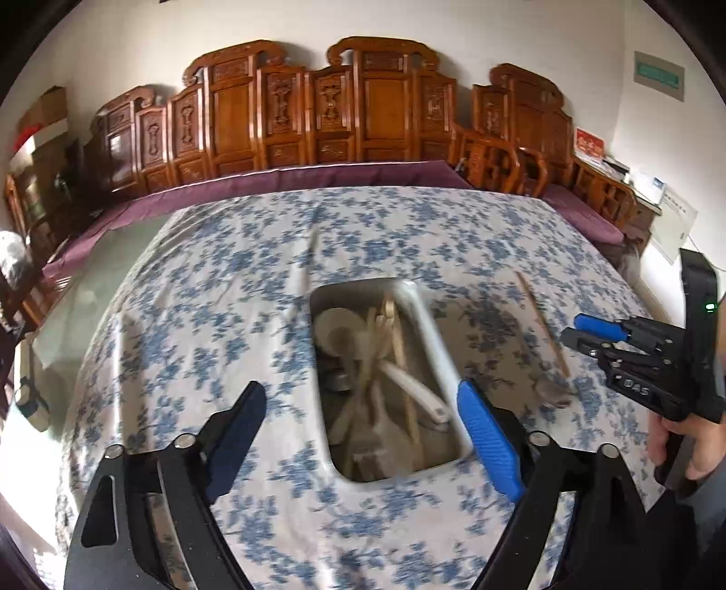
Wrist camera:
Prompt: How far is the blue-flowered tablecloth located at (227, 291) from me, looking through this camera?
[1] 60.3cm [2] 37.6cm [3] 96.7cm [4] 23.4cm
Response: 2

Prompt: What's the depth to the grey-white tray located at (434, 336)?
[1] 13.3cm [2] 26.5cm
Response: 2

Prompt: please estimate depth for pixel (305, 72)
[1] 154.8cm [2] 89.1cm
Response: 2

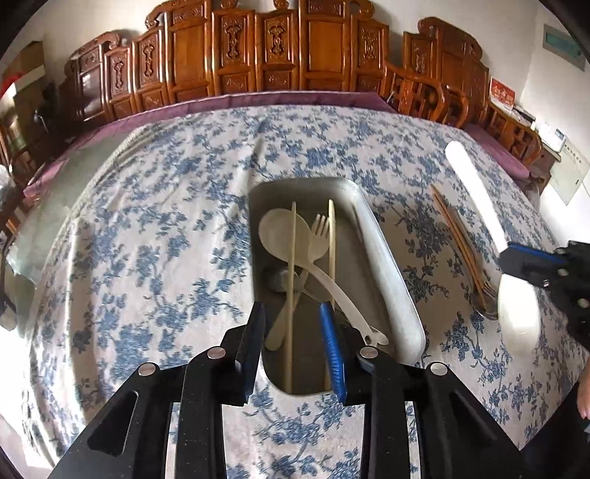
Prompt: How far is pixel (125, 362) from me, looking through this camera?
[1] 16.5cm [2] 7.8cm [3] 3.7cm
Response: 1

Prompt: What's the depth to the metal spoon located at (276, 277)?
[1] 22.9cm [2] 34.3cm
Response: 1

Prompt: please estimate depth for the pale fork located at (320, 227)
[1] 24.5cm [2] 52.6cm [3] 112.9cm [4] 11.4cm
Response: 1

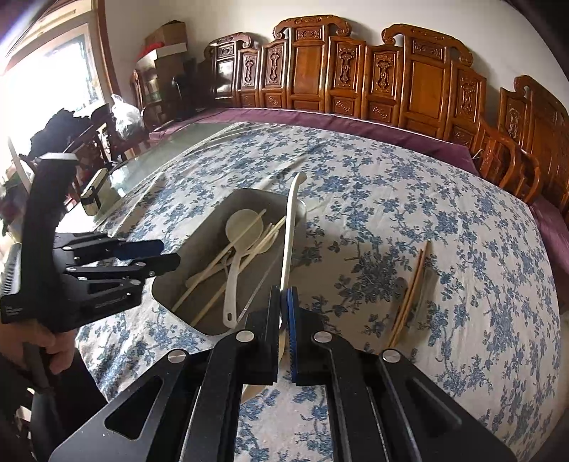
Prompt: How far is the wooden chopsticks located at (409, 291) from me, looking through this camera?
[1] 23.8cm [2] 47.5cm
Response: 1

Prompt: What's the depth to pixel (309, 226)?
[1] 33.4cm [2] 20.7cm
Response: 1

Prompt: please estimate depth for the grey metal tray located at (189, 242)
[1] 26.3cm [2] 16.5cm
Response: 1

